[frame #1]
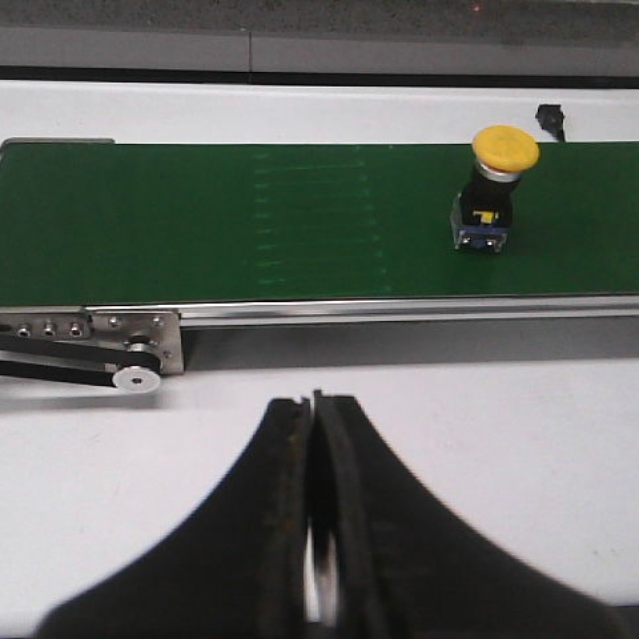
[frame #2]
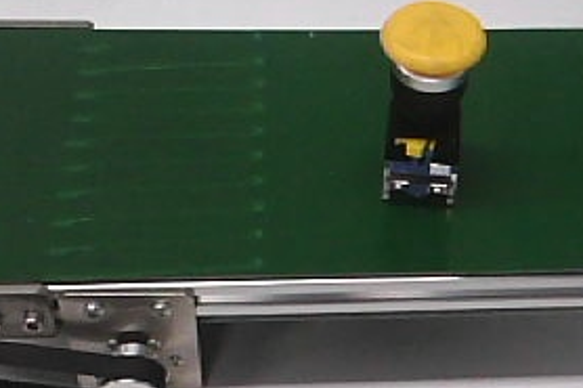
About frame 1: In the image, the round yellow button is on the right.
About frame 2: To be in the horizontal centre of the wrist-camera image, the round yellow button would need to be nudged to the left.
